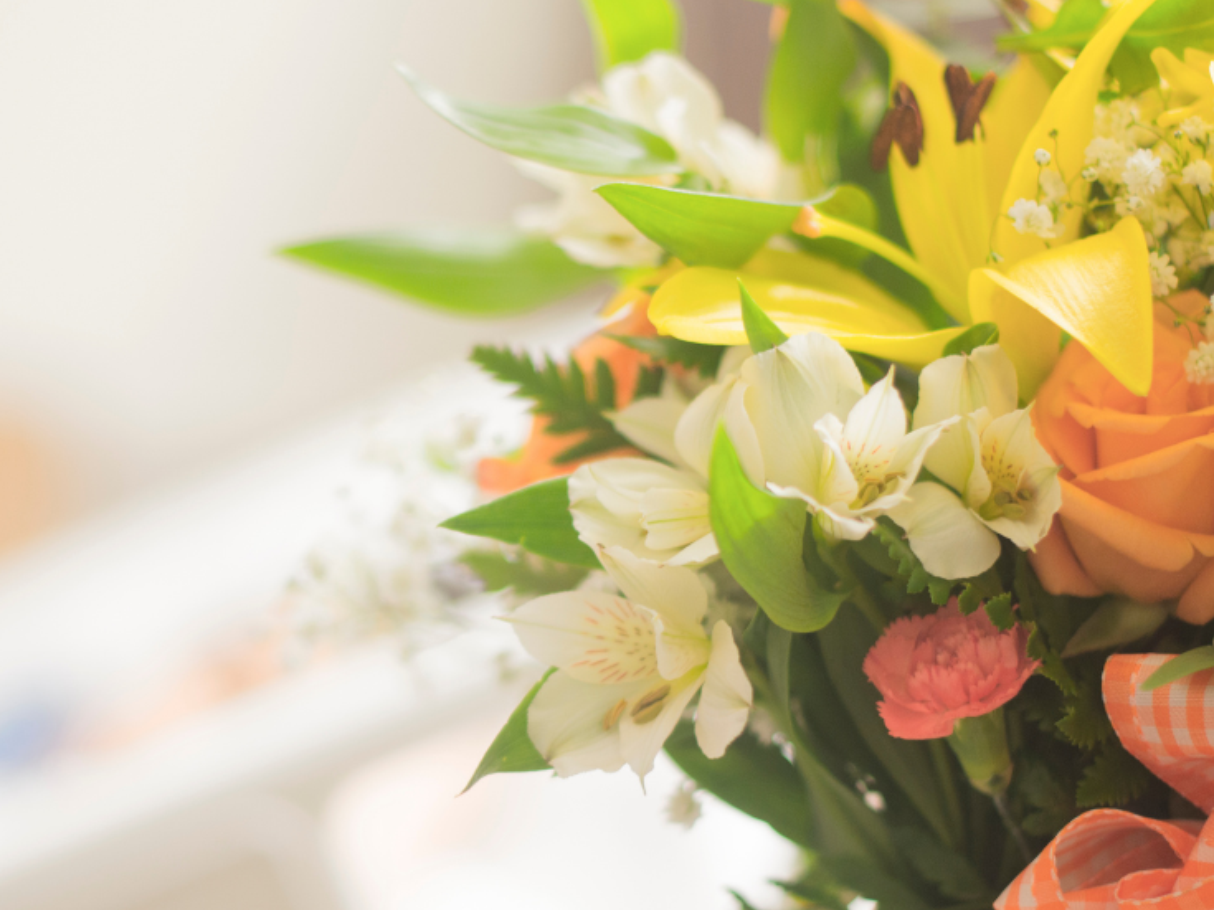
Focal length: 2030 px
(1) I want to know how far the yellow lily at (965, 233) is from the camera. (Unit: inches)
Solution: Around 16.9 inches.
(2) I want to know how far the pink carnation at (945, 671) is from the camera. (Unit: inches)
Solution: Around 15.3 inches.
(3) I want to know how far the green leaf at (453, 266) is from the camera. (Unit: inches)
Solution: Around 19.8 inches.
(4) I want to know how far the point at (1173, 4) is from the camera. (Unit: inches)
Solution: Around 15.8 inches.
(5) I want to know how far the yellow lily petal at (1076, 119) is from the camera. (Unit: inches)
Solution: Around 16.2 inches.
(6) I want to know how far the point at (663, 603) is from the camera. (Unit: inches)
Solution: Around 15.6 inches.
